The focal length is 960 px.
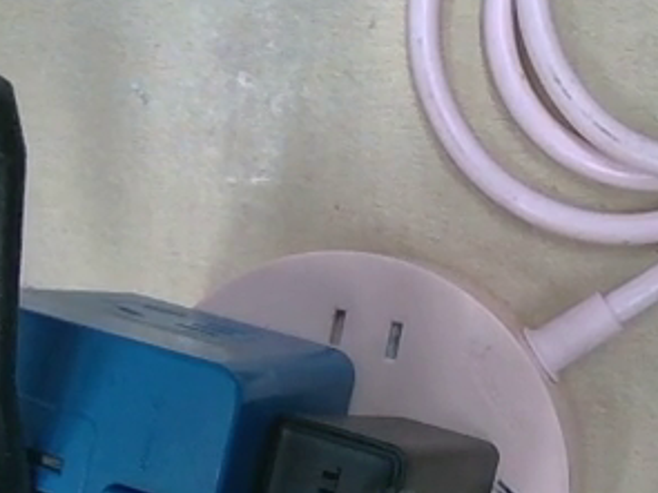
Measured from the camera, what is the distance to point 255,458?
0.15 m

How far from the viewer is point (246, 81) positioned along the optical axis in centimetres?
24.5

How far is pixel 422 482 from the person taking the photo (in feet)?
0.51

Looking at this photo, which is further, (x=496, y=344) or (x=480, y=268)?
(x=480, y=268)

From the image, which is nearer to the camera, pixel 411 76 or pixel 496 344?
pixel 496 344

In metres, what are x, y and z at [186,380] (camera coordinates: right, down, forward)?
(-0.022, 0.021, 0.149)

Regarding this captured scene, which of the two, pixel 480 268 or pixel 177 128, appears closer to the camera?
pixel 480 268

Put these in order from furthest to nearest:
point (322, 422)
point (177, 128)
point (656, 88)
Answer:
point (177, 128), point (656, 88), point (322, 422)

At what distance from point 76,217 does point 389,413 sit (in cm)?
10.6

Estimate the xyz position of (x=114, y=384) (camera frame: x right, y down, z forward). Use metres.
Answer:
(-0.033, 0.022, 0.153)

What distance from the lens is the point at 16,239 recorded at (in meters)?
0.12

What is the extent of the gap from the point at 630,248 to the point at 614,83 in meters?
0.04

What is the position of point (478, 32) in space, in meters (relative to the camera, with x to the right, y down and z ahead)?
(0.035, -0.050, 0.228)

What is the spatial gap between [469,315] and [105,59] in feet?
0.40

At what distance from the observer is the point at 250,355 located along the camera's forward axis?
0.525 ft

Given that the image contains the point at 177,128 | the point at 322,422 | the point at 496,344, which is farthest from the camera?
the point at 177,128

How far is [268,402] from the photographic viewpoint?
15.4cm

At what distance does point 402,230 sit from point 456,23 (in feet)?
0.16

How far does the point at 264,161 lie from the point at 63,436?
0.10 metres

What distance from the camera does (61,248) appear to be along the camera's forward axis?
25.9 cm

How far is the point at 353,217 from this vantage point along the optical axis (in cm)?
23.5

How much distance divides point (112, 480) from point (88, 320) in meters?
0.03

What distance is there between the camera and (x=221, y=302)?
21.0cm
